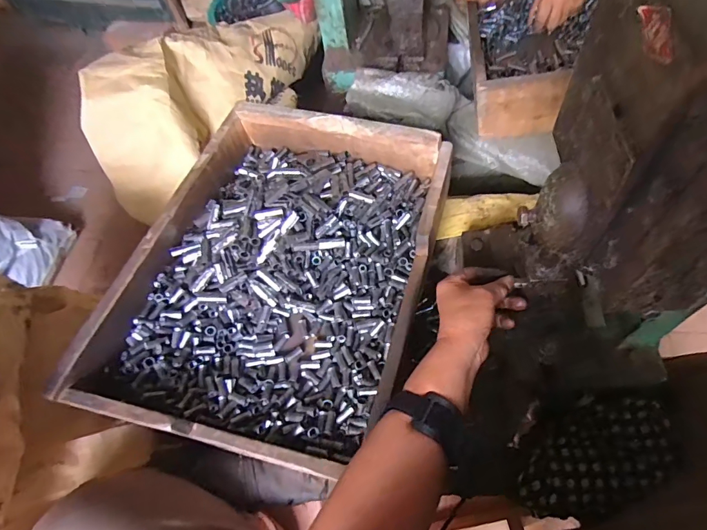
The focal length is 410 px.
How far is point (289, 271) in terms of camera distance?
0.57 m

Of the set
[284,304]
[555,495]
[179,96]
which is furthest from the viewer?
[179,96]

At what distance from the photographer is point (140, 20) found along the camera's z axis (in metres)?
1.48

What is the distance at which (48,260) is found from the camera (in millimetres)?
1088

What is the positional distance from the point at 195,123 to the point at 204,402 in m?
0.55

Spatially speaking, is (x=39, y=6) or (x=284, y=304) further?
(x=39, y=6)

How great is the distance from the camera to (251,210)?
1.871 feet

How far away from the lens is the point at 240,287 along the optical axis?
554 mm

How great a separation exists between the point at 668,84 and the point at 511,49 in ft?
1.99

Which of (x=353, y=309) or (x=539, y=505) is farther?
(x=353, y=309)

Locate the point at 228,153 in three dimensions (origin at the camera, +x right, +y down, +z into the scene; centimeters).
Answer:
(-18.2, -16.5, 63.4)

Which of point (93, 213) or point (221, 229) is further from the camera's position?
point (93, 213)

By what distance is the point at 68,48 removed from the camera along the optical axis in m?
1.48

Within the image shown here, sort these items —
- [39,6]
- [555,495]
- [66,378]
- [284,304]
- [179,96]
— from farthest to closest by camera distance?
[39,6], [179,96], [284,304], [66,378], [555,495]

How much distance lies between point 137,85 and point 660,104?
82.0 cm

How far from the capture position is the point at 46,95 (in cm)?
139.8

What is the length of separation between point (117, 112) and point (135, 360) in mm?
477

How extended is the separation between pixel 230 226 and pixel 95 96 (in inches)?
16.61

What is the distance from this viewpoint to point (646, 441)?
428mm

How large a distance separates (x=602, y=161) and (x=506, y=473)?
0.36m

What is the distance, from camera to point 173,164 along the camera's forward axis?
2.550 feet

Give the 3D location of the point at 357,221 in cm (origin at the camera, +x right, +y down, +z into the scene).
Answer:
(0.8, -6.3, 59.7)

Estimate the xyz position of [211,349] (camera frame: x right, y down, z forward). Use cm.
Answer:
(-17.4, 10.5, 53.6)
